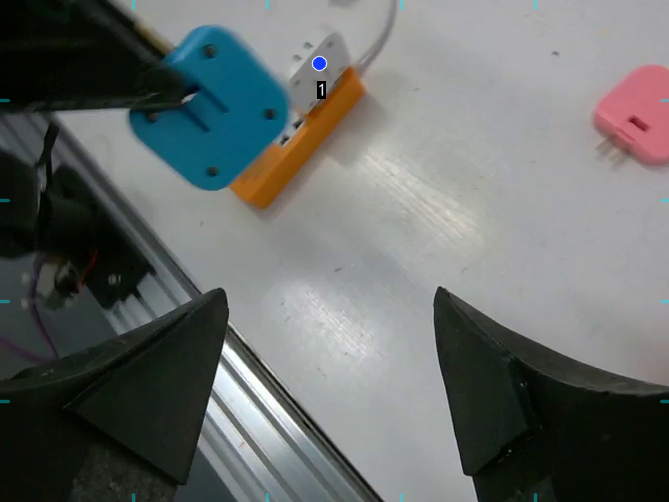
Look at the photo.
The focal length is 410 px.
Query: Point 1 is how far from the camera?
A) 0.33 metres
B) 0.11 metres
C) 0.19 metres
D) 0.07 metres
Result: A
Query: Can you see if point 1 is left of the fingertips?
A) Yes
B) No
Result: A
